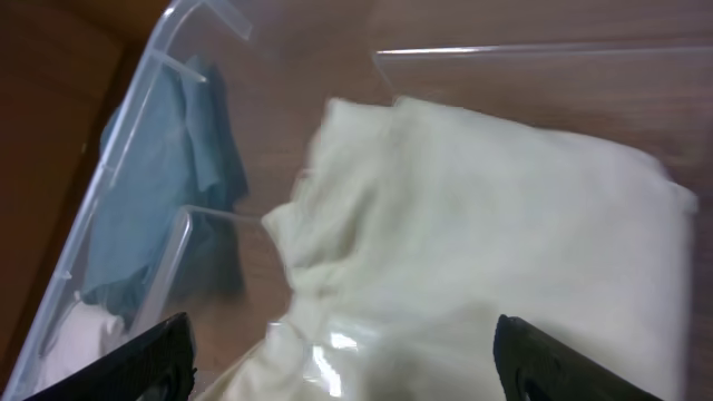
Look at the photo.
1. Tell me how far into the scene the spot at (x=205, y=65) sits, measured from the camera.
39.1 cm
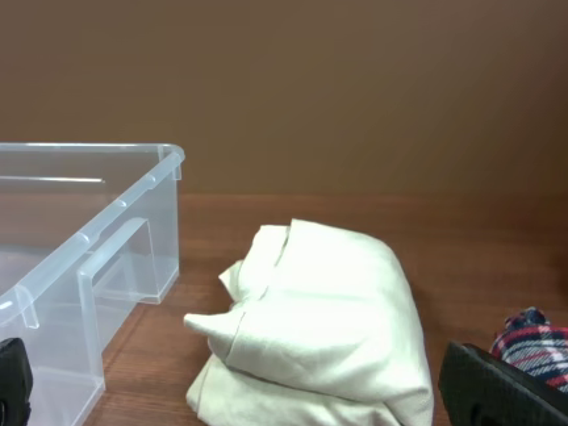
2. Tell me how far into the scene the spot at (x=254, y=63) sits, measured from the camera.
53.7 cm
